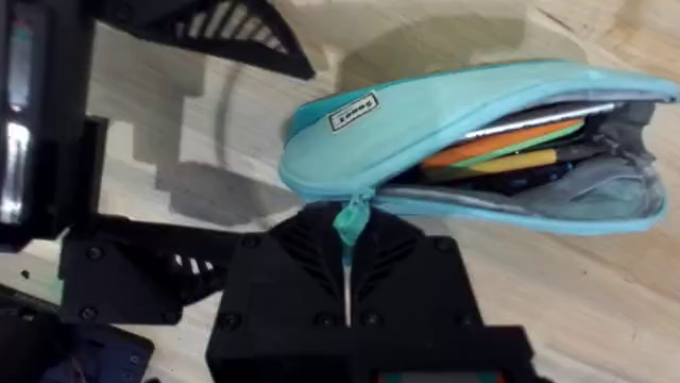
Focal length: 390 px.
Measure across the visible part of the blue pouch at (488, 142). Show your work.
Actual size ≈ 23.3 cm
Edges: (289, 131), (647, 152)
Apparent size = √((647 − 289)² + (152 − 131)²) = 359 px
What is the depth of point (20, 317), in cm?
31.8
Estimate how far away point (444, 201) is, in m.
0.210
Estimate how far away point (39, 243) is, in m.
0.315
